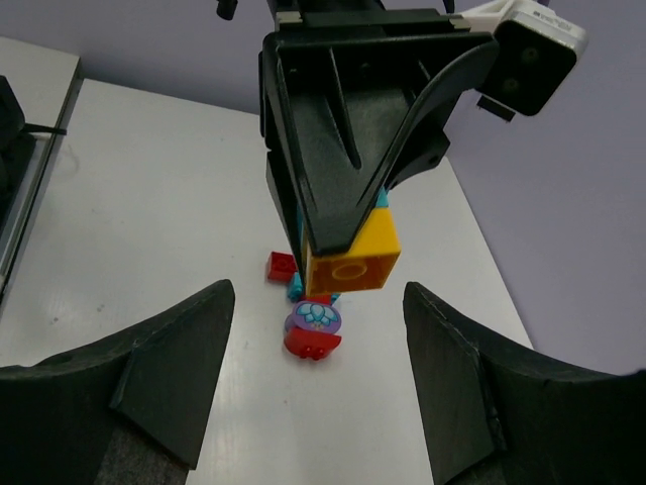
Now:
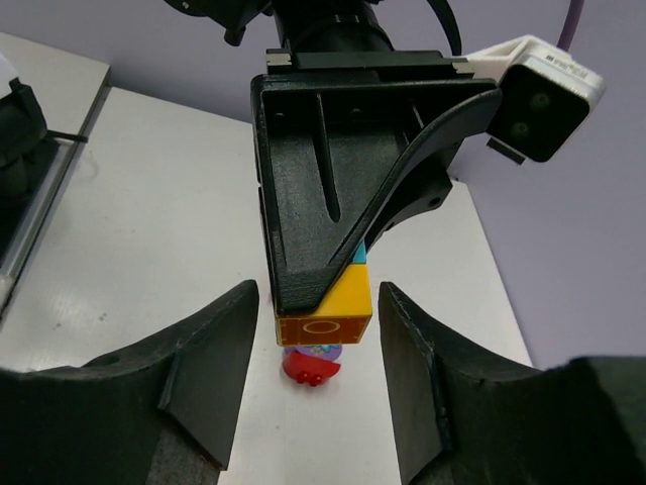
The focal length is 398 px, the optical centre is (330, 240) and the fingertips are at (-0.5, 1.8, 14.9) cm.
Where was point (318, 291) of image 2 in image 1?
[349, 231]
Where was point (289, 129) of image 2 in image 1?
[302, 86]
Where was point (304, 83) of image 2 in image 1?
[316, 39]
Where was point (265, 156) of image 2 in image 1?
[287, 108]
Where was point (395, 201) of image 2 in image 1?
[405, 152]
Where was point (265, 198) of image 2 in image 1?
[290, 149]
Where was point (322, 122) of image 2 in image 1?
[336, 76]
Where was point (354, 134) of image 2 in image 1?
[364, 89]
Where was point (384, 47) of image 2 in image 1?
[379, 9]
